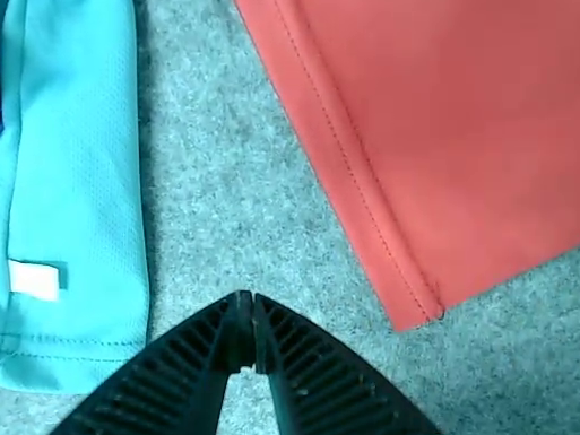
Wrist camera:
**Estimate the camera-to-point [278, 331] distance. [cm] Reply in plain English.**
Around 11.5 cm.

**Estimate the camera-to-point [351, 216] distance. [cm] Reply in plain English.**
That's 18.0 cm.

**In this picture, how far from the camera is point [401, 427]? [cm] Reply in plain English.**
The depth is 8.5 cm.

